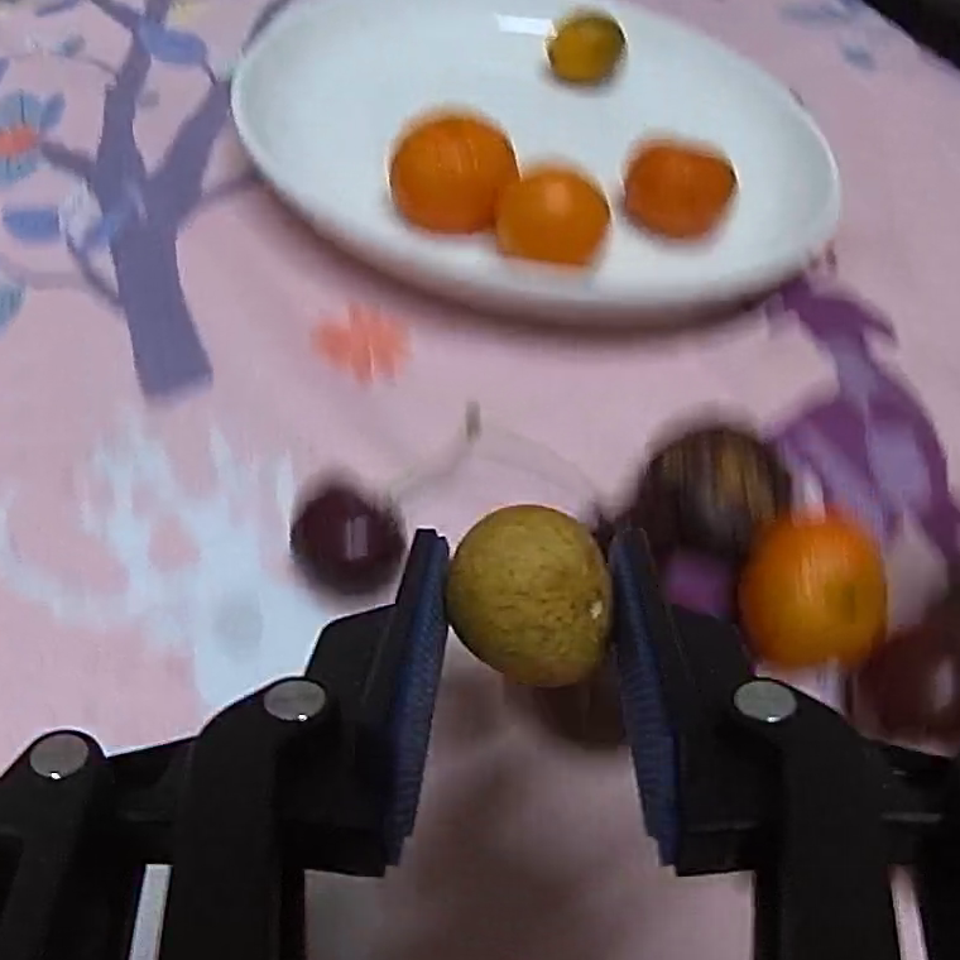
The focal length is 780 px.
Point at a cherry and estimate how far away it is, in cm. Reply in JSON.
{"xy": [349, 538], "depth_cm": 17.1}
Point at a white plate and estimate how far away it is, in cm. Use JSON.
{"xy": [336, 65], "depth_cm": 32.6}
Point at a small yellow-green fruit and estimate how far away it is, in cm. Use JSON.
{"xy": [585, 46], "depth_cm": 34.7}
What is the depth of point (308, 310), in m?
0.241
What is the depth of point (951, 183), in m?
0.376
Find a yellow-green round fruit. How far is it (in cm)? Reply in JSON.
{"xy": [528, 595], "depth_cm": 10.1}
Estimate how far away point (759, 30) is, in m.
0.472
